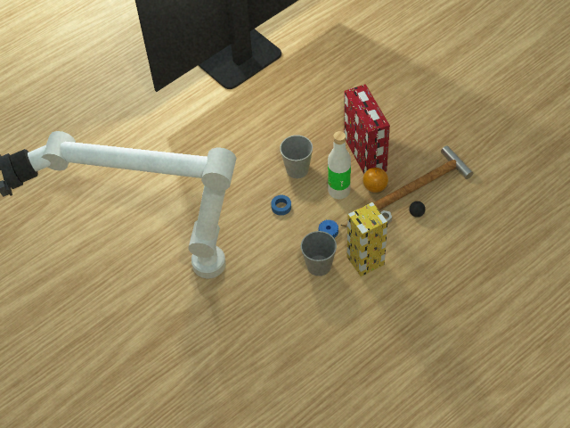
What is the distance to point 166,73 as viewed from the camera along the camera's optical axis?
279.8cm

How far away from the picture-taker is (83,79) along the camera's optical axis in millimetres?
2970

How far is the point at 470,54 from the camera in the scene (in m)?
2.962

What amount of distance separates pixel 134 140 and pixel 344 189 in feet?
2.075

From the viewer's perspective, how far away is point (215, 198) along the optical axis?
227.8 centimetres

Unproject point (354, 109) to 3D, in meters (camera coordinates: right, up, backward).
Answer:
(0.183, 0.275, -2.600)

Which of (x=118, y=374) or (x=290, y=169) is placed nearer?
(x=118, y=374)

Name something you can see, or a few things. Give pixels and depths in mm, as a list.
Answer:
- gear [330, 226]: 2604 mm

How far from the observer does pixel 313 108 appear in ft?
9.405

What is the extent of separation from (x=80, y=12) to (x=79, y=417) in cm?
138.1

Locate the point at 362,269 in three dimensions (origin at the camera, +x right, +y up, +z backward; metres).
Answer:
(0.195, -0.141, -2.507)

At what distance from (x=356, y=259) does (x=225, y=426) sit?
1.744ft

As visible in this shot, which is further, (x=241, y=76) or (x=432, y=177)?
(x=241, y=76)

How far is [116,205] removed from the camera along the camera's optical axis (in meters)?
2.695

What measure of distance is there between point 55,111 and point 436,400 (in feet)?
4.555

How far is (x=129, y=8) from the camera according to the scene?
3.139 m

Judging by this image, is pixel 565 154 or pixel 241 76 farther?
pixel 241 76

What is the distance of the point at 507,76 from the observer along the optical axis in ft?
9.537
